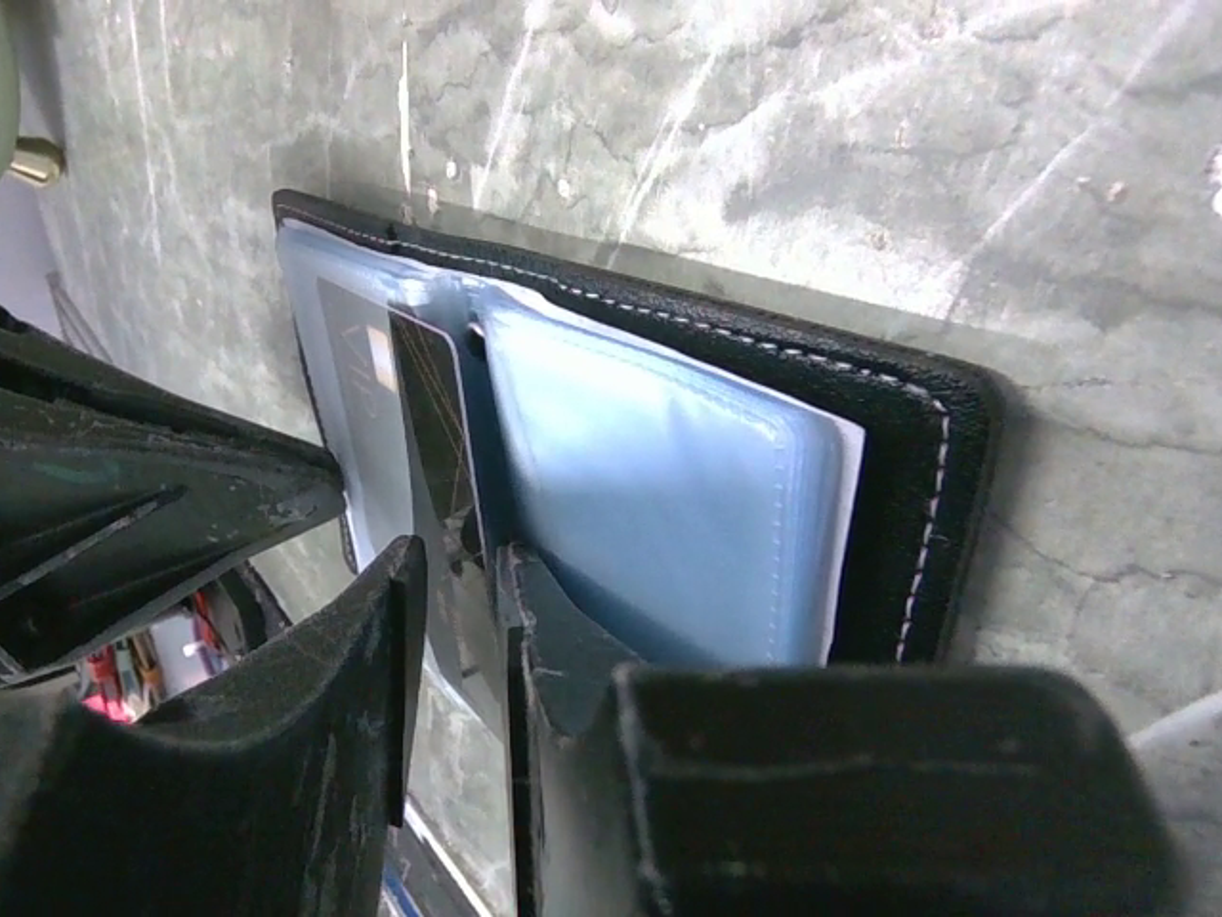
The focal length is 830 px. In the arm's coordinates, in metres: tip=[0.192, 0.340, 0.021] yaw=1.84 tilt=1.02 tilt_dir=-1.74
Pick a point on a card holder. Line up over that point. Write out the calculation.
Card holder: pixel (921, 400)
Where the gripper would land: (463, 558)
Offset right in the picture ~ 0.070 m
Offset up in the picture ~ 0.057 m
Picture right, in the arm's axes = (cos(yaw), sin(yaw)) = (cos(1.84), sin(1.84)) = (-0.266, 0.964)
Picture up, in the arm's axes = (-sin(yaw), cos(yaw)) = (-0.964, -0.266)
Move = offset right * picture right + offset up * picture up = 0.070 * (-0.266, 0.964) + 0.057 * (-0.964, -0.266) = (-0.074, 0.052) m
Goal = tip + move = (0.192, 0.340) + (-0.074, 0.052) = (0.118, 0.392) m
Distance to move = sqrt((-0.074)**2 + 0.052**2) = 0.090 m
Lined up before the move (within 0.02 m)? 0.090 >= 0.02, so no
